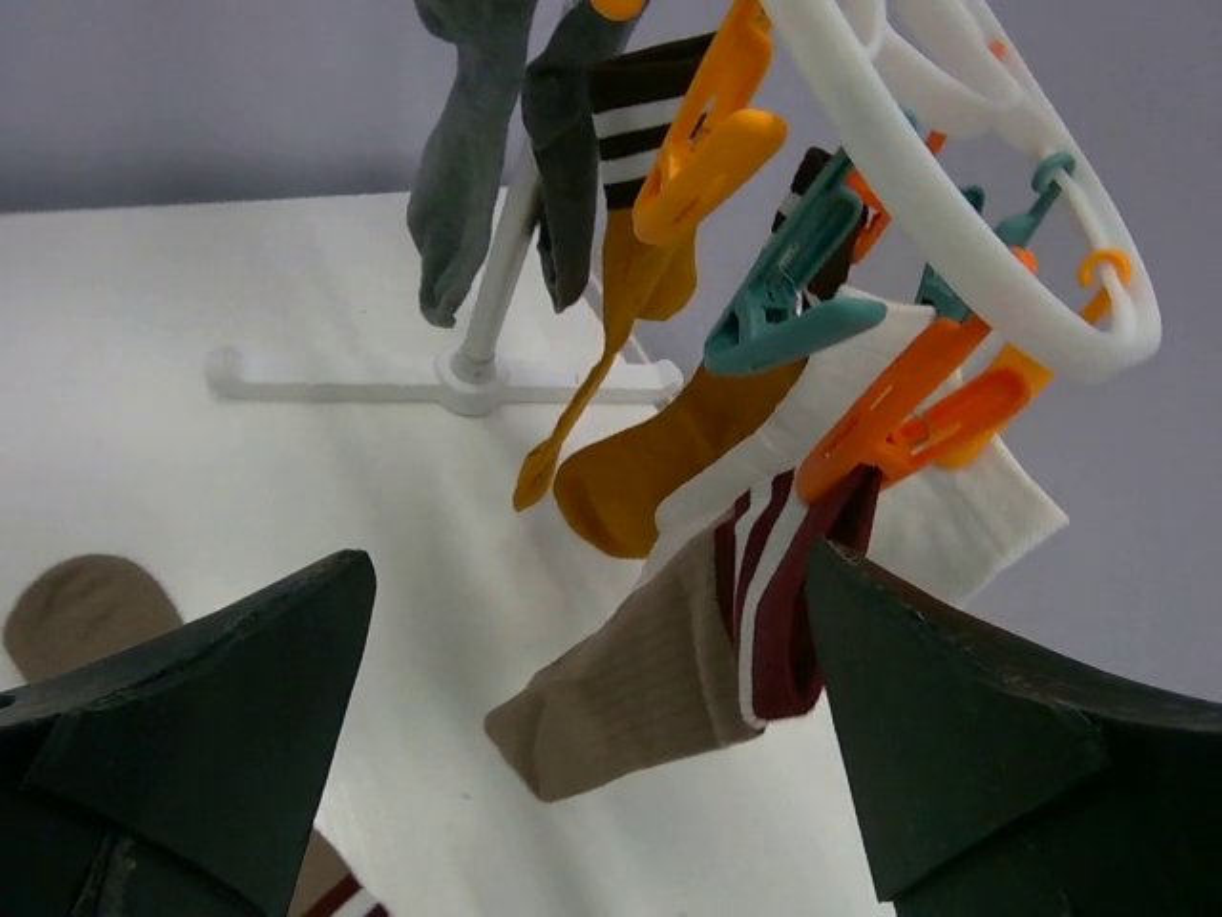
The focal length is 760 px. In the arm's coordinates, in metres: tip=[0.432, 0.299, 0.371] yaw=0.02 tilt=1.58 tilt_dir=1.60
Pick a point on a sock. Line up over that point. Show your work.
Sock: pixel (96, 606)
Where the gripper would land: (371, 895)
Error right in the image ≈ -0.178 m
Error up in the image ≈ 0.129 m
Image right, in the arm's axes = (cos(yaw), sin(yaw)) = (cos(0.02), sin(0.02)) = (1.000, 0.020)
Image up, in the arm's axes = (-sin(yaw), cos(yaw)) = (-0.020, 1.000)
Move = error right * image right + error up * image up = -0.178 * (1.000, 0.020) + 0.129 * (-0.020, 1.000) = (-0.181, 0.125) m
Goal = tip + move = (0.432, 0.299) + (-0.181, 0.125) = (0.251, 0.424) m
Distance to move = sqrt((-0.181)^2 + 0.125^2) = 0.220 m
Already lined up (within 0.02 m)? 0.220 >= 0.02, so no
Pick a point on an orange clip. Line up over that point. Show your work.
Orange clip: pixel (718, 142)
Where the gripper would land: (371, 895)
Error right in the image ≈ 0.014 m
Error up in the image ≈ 0.090 m
Image right, in the arm's axes = (cos(yaw), sin(yaw)) = (cos(0.02), sin(0.02)) = (1.000, 0.020)
Image up, in the arm's axes = (-sin(yaw), cos(yaw)) = (-0.020, 1.000)
Move = error right * image right + error up * image up = 0.014 * (1.000, 0.020) + 0.090 * (-0.020, 1.000) = (0.012, 0.090) m
Goal = tip + move = (0.432, 0.299) + (0.012, 0.090) = (0.444, 0.389) m
Distance to move = sqrt(0.012^2 + 0.090^2) = 0.091 m
Already lined up (within 0.02 m)? 0.091 >= 0.02, so no
